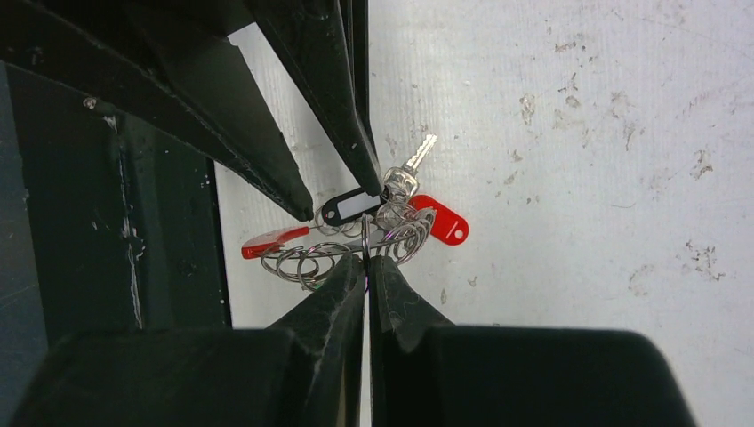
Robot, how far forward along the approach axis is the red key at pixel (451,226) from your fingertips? The red key at pixel (451,226): 8.9 cm.
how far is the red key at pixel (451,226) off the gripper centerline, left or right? About 5.8 cm to the right.
